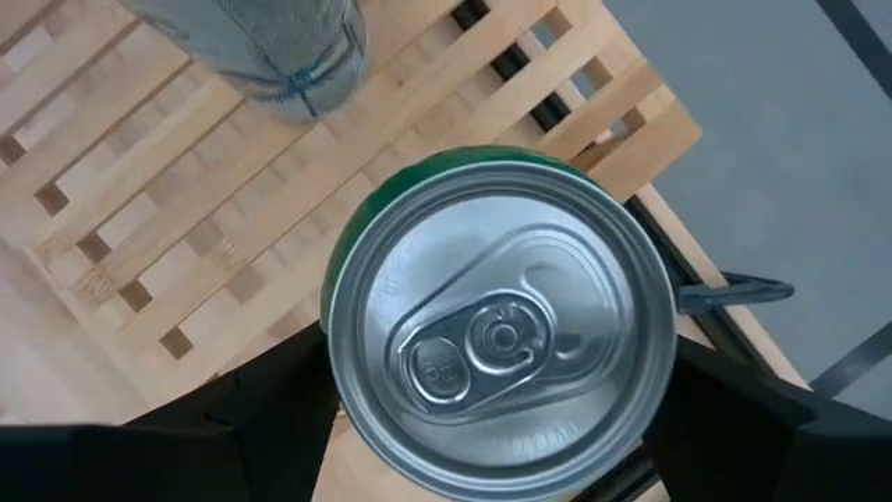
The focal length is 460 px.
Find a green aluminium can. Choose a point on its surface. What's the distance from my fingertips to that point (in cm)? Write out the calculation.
Where the fingertips would meet: at (487, 333), depth ~ 10.9 cm
Green aluminium can: at (499, 308), depth ~ 8.1 cm
Forward = object depth - fingertip depth = 8.1 - 10.9 = -2.8 cm
Right of the fingertips ~ 0.0 cm
Down from the fingertips ~ -0.9 cm
Straight-line distance = sqrt(forward**2 + right**2 + down**2) = sqrt((-2.8)**2 + 0.0**2 + (-0.9)**2) = 2.9 cm
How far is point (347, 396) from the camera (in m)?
0.082
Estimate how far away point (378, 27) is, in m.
0.190
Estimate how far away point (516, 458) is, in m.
0.084
